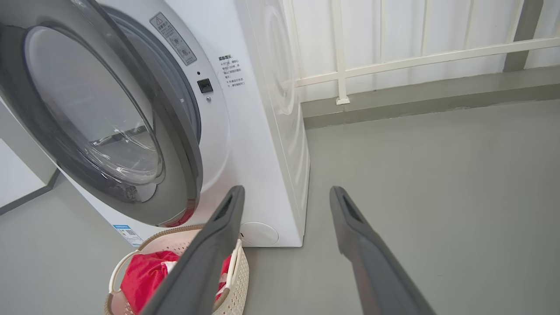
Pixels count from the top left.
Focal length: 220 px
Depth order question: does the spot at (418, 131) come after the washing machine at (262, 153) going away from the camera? yes
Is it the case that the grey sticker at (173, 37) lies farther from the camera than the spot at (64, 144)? no
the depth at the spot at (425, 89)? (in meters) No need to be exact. It's about 1.08 m away.
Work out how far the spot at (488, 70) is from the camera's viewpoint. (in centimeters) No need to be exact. The camera is 105 cm from the spot at (488, 70).
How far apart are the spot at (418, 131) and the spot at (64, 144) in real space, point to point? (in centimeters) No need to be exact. About 117 cm, straight-line.
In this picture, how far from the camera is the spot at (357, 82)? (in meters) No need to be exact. Its depth is about 1.20 m.
